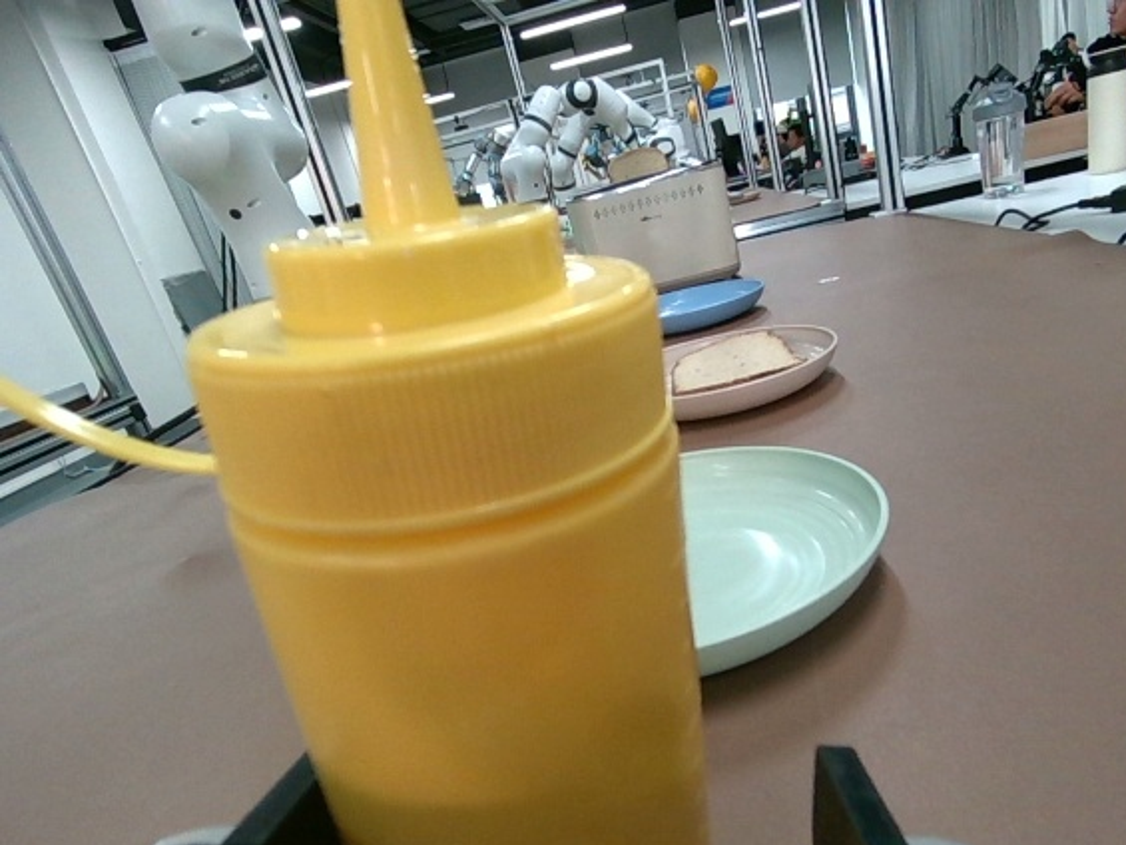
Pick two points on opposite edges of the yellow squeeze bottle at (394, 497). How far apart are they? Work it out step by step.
Real span ≈ 5.9 cm
Opposite edges: (230, 522), (675, 455)
Span in pixels = √((675 - 230)² + (522 - 455)²) = 450 px
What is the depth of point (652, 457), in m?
0.104
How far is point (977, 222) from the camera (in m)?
1.189
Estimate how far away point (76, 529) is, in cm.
72.0
